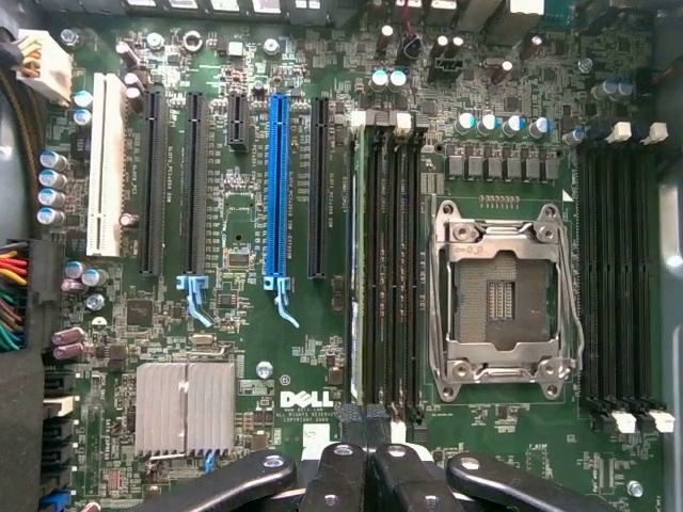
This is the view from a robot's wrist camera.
1. please estimate depth for the flat motherboard @ (245, 352)
208 mm
2. If I drew a straight line from the flat motherboard @ (245, 352) to point (56, 384), how long would it be?
87 mm
3. From where this photo was taken, how far away is point (306, 214)?
214 mm
4. From where this photo was taken, how far away is point (339, 326)?
213 mm
